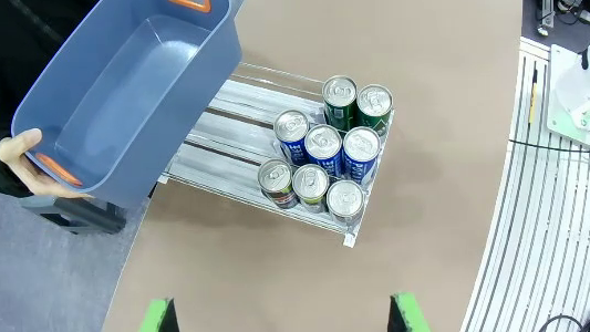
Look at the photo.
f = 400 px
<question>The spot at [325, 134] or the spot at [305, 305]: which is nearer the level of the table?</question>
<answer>Of the spot at [325, 134] and the spot at [305, 305], the spot at [305, 305] is lower.</answer>
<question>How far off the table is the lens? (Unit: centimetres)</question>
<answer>The lens's height over the table is 66.1 centimetres.</answer>
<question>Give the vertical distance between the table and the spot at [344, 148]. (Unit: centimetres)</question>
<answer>The spot at [344, 148] is 14.4 centimetres above the table.</answer>
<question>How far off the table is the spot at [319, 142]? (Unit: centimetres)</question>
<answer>The spot at [319, 142] is 14.0 centimetres above the table.</answer>
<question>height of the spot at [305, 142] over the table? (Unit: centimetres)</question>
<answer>The spot at [305, 142] is 14.1 centimetres above the table.</answer>
